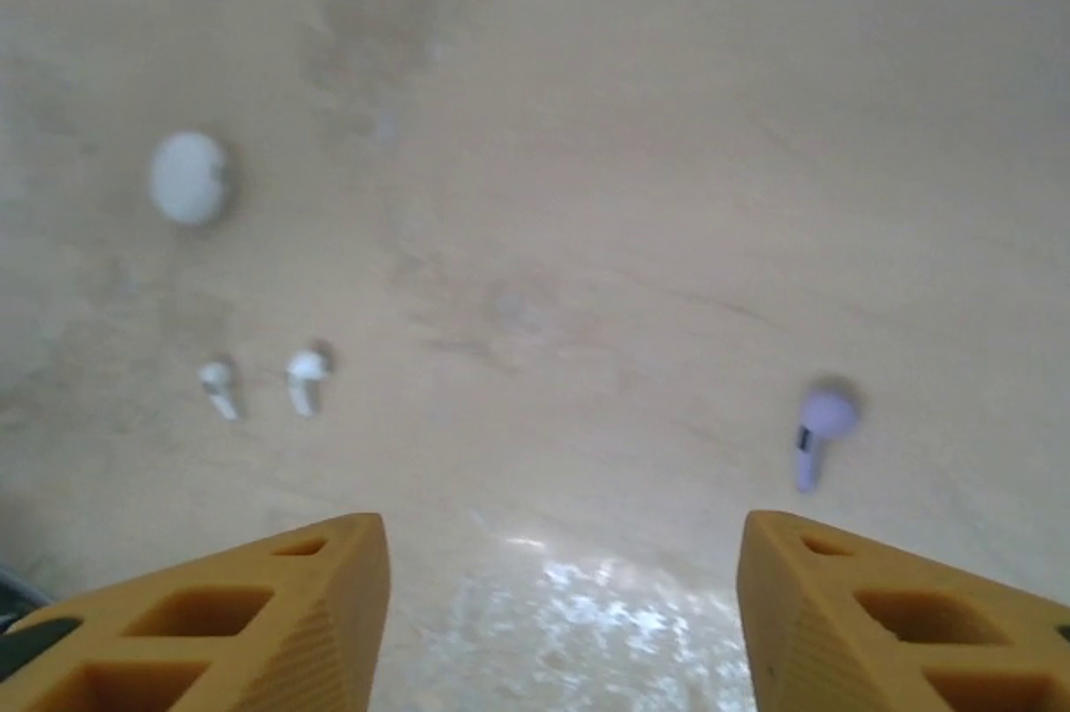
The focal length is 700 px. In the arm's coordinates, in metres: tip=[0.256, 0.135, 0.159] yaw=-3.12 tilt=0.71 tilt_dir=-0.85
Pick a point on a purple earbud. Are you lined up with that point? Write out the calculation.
Purple earbud: at (832, 413)
Going straight down, the gripper lands at: (792, 419)
Error right in the image ≈ 0.014 m
Error up in the image ≈ 0.004 m
Image right, in the arm's axes = (cos(yaw), sin(yaw)) = (cos(-3.12), sin(-3.12)) = (-1.000, -0.022)
Image up, in the arm's axes = (-sin(yaw), cos(yaw)) = (0.022, -1.000)
Move = error right × image right + error up × image up = 0.014 × (-1.000, -0.022) + 0.004 × (0.022, -1.000) = (-0.014, -0.004) m
Target = tip + move = (0.256, 0.135) + (-0.014, -0.004) = (0.242, 0.131) m
Length of the move = √((-0.014)² + (-0.004)²) = 0.015 m
Lined up (within 0.02 m)? 0.015 < 0.02, so yes
